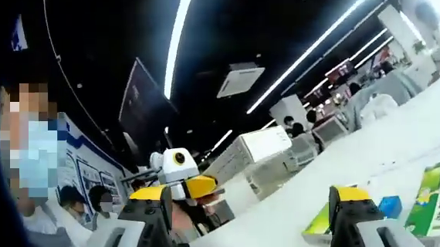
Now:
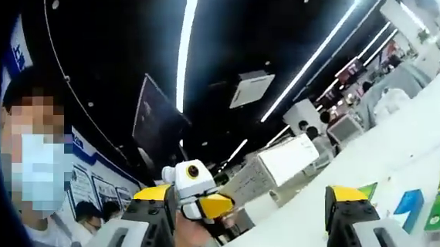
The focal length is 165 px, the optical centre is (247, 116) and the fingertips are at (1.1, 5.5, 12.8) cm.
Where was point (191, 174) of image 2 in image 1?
[177, 160]
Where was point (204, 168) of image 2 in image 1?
[189, 156]
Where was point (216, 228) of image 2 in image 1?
[197, 214]
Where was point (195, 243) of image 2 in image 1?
[175, 227]
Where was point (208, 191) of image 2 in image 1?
[192, 177]
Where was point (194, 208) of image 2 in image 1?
[180, 189]
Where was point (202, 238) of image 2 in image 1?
[182, 224]
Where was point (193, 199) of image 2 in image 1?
[178, 182]
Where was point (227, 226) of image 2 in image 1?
[208, 214]
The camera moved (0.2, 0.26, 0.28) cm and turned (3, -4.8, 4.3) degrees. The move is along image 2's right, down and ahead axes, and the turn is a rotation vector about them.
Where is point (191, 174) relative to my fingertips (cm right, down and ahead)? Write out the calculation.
Match in image 1: (177, 160)
Lens distortion: small
With the camera's turn undone = (177, 160) rotated by (-3, 4.8, -4.3) degrees = (196, 172)
Parallax in x = 196 - 191 = 5 px, too small to triangulate
Depth by eye ≈ 26.3 cm
Right of the camera ≈ -9.9 cm
Down from the camera ≈ 10.2 cm
Offset = (right, down, depth) - fingertips = (-9.9, 10.2, 26.3) - (1.1, 5.5, 12.8) = (-11.0, 4.7, 13.5) cm
Between the fingers? no
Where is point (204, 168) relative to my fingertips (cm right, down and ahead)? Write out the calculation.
Match in image 1: (189, 156)
Lens distortion: small
With the camera's turn undone = (189, 156) rotated by (-3, 4.8, -4.3) degrees = (207, 168)
Parallax in x = 207 - 204 = 3 px, too small to triangulate
Depth by eye ≈ 28.2 cm
Right of the camera ≈ -7.9 cm
Down from the camera ≈ 9.6 cm
Offset = (right, down, depth) - fingertips = (-7.9, 9.6, 28.2) - (1.1, 5.5, 12.8) = (-9.0, 4.1, 15.4) cm
Between the fingers? no
